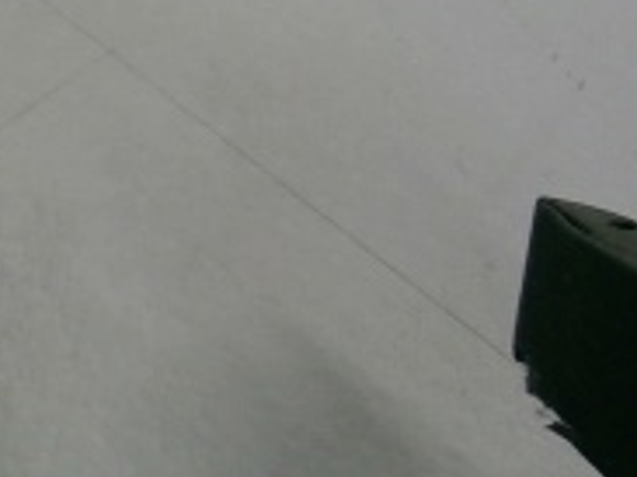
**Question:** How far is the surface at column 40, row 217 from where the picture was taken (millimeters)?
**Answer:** about 141 mm

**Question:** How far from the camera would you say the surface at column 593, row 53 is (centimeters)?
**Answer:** about 19.2 cm

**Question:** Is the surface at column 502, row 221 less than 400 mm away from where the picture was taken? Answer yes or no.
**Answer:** yes

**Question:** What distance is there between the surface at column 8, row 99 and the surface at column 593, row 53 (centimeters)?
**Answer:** about 13.7 cm

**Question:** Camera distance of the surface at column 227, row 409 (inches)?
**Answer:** about 5.1 in

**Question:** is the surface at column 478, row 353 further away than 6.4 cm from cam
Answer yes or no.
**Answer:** yes

